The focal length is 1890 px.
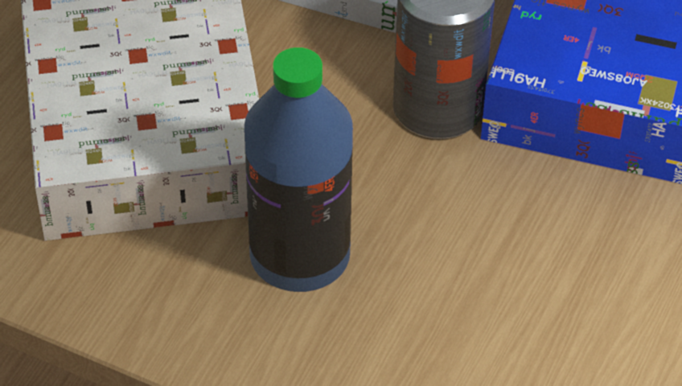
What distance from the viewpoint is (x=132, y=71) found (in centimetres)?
131.1

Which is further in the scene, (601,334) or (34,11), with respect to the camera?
(34,11)

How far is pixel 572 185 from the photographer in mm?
1323

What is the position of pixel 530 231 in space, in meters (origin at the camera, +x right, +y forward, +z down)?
(0.130, 1.296, 0.026)

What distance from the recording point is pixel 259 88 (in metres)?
1.381

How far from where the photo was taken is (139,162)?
4.123 ft

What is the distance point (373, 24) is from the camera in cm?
142.0

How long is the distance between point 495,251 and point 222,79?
22.2 cm

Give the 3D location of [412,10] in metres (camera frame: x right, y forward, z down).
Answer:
(0.048, 1.264, -0.122)

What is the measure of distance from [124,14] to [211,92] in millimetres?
100

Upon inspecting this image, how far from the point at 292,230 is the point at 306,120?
0.090 m

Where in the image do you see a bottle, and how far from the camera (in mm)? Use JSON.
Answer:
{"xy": [298, 177], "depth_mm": 1171}

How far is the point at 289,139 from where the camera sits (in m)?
1.158

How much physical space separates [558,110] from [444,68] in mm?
86

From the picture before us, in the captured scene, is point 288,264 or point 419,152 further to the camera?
point 419,152

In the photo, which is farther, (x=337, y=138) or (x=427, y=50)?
(x=427, y=50)

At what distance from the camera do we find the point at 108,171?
4.106ft

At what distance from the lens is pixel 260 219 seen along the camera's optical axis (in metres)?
1.219
